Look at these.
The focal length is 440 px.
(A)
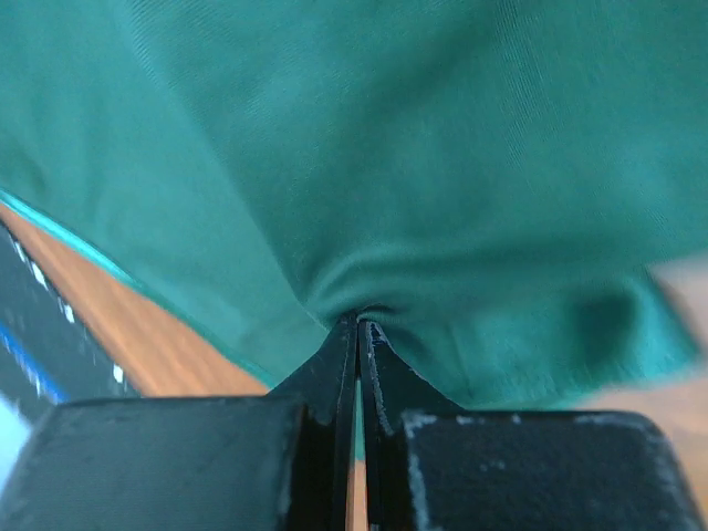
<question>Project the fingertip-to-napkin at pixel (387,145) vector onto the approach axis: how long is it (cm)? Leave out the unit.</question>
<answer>2.6</answer>
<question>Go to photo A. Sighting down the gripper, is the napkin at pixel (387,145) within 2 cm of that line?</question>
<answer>No</answer>
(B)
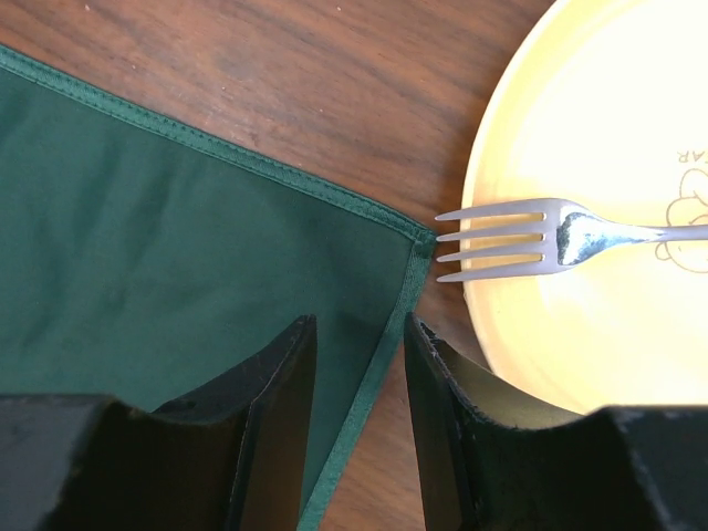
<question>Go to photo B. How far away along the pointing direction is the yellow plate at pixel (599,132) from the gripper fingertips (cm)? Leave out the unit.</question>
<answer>5.5</answer>
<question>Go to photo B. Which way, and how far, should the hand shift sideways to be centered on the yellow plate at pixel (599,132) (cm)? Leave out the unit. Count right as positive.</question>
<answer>8.6</answer>
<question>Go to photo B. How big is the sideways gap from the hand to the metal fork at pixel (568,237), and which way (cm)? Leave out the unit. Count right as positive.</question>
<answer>7.3</answer>
